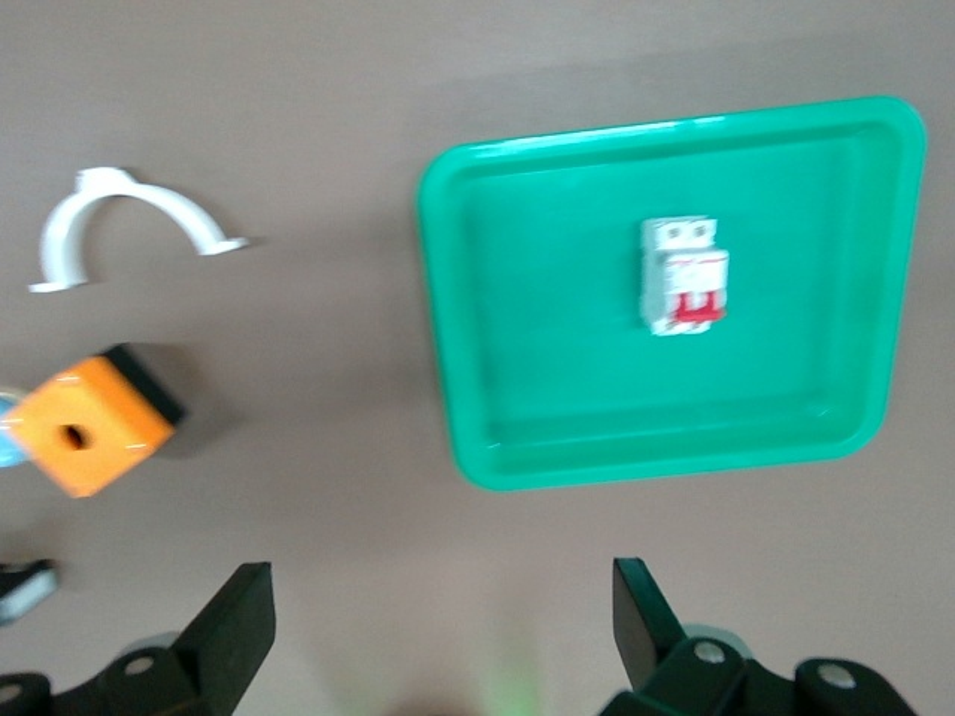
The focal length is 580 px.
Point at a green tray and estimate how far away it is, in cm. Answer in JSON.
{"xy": [564, 394], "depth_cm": 46.3}
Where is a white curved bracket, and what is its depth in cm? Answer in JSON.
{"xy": [105, 182], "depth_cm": 39.1}
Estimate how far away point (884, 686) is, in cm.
9.4
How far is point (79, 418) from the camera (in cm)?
40.0
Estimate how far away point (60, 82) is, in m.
0.382
